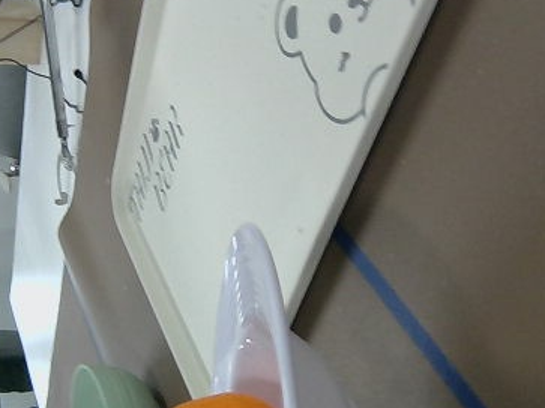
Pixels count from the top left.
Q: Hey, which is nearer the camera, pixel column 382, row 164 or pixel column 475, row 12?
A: pixel column 475, row 12
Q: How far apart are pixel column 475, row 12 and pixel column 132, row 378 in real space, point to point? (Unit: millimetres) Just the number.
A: 426
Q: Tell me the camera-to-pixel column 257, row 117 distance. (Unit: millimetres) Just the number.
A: 411
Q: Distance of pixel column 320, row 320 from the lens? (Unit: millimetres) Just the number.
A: 371
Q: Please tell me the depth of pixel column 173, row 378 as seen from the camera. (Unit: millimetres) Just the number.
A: 553
